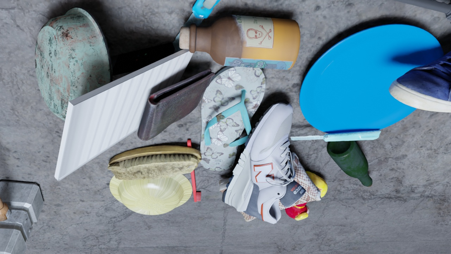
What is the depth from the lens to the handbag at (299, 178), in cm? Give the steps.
Edges: (243, 217), (308, 175)
Actual size across the view ~ 16.3 cm
Size in the image = sqrt((308 - 243)**2 + (217 - 175)**2) = 77 px
Focal length ~ 320 px
Distance from the camera = focal length * actual size / size in the image = 320 * 16.3 / 77 = 67.7 cm
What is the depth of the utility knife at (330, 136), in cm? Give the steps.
Edges: (291, 139), (380, 134)
Actual size across the view ~ 16.2 cm
Size in the image = sqrt((380 - 291)**2 + (139 - 134)**2) = 89 px
Distance from the camera = focal length * actual size / size in the image = 320 * 16.2 / 89 = 58.2 cm
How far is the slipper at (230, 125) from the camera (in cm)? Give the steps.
Edges: (245, 67), (206, 168)
Actual size across the view ~ 19.4 cm
Size in the image = sqrt((245 - 206)**2 + (168 - 67)**2) = 108 px
Distance from the camera = focal length * actual size / size in the image = 320 * 19.4 / 108 = 57.5 cm
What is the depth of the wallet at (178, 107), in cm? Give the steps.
Edges: (139, 124), (214, 74)
Actual size across the view ~ 13.5 cm
Size in the image = sqrt((214 - 139)**2 + (124 - 74)**2) = 90 px
Distance from the camera = focal length * actual size / size in the image = 320 * 13.5 / 90 = 48.0 cm
